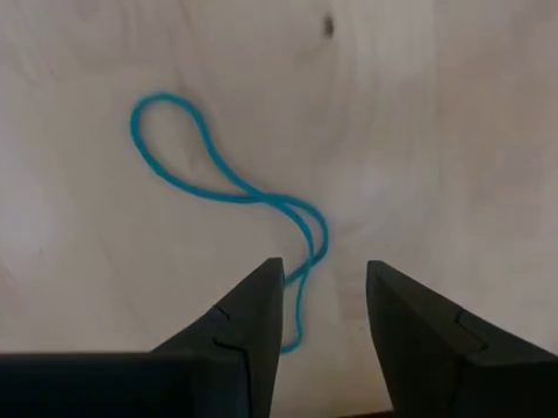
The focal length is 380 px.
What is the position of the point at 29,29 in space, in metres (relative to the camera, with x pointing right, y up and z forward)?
(-0.082, 0.059, 0.126)

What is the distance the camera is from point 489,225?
0.494 feet

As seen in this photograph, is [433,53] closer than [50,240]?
Yes

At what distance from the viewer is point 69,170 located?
0.146 metres

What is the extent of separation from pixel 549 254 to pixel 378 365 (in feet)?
0.301

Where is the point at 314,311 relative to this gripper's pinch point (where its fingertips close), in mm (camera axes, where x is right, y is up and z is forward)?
(2, -28, 62)

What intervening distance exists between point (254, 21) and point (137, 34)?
3.9cm

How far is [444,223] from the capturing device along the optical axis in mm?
151

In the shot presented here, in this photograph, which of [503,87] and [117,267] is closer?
[503,87]

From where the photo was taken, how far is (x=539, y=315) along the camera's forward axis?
0.552 ft

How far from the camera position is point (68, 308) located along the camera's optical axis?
173mm

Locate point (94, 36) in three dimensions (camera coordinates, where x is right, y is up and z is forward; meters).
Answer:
(-0.061, 0.057, 0.126)

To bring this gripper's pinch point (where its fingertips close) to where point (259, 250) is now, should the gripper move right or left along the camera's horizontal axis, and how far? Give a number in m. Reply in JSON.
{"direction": "left", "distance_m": 0.022}

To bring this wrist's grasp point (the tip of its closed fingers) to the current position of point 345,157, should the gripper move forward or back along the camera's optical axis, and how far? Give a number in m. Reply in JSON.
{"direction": "forward", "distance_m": 0.032}

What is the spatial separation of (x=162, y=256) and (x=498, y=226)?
140 millimetres

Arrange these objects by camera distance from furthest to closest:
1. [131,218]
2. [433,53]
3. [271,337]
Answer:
[131,218], [433,53], [271,337]

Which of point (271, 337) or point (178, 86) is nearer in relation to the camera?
point (271, 337)

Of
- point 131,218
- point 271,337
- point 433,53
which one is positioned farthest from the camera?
point 131,218

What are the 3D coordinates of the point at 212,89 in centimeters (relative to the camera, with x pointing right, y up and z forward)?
(-2.3, 4.2, 13.2)

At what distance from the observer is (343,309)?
169 mm

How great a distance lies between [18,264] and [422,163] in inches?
6.80

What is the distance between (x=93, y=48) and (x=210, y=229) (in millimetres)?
76

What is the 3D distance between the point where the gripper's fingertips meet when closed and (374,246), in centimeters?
5.4

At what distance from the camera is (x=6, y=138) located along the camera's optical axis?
5.57 inches

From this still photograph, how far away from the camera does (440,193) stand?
145 millimetres

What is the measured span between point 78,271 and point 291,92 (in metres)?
0.118

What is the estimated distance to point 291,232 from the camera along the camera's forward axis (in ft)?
0.506
